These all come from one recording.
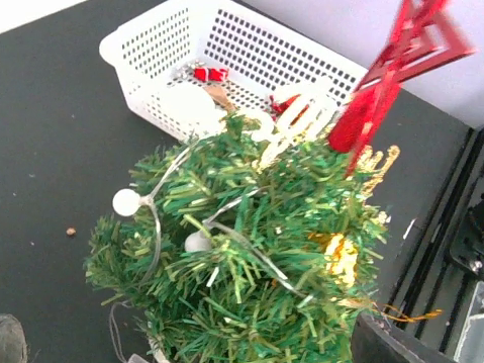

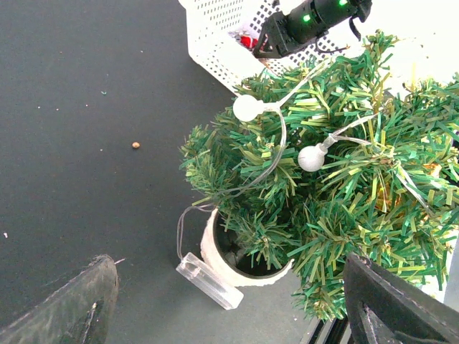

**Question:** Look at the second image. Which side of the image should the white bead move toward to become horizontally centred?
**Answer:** Left

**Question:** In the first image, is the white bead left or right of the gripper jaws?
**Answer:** Left

